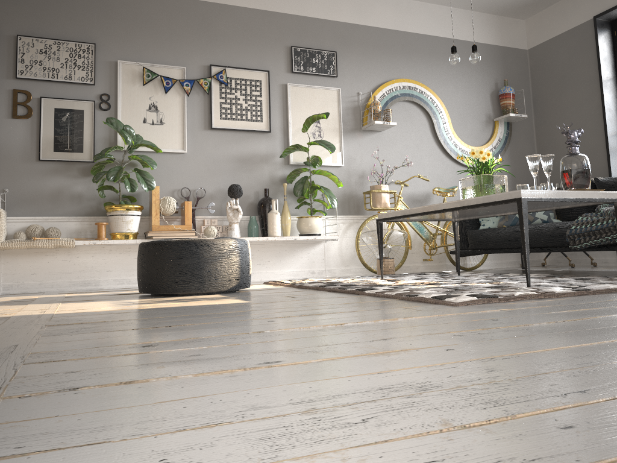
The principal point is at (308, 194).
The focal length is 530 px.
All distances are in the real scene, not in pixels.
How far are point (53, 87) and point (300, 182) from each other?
87.9 inches

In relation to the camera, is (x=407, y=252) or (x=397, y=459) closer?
(x=397, y=459)

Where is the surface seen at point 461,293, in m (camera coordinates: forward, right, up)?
(2.32, 0.67, -0.43)

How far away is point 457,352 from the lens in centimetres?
112

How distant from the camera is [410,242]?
17.5 ft

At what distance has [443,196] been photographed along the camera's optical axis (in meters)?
5.60

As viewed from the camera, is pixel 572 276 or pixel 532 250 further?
pixel 532 250

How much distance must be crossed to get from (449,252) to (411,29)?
2.48m

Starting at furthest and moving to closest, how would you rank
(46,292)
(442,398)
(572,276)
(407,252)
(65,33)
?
(407,252), (65,33), (46,292), (572,276), (442,398)

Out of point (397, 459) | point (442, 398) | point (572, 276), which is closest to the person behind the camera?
point (397, 459)

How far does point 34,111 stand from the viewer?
171 inches

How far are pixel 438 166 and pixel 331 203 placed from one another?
1.64m

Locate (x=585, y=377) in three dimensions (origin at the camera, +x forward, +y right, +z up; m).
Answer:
(0.87, 0.46, -0.30)

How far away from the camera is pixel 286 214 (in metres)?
4.80

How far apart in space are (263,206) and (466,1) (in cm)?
339

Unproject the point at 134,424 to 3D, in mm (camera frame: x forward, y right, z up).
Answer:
(711, -232, -306)

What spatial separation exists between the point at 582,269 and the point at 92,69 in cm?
469

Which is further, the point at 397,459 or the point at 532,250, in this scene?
the point at 532,250

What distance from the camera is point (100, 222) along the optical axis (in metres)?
4.43

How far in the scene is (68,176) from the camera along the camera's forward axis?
4377mm

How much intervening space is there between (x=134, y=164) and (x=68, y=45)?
3.68 ft

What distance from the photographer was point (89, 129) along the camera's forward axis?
4.46 metres

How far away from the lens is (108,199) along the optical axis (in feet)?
14.7
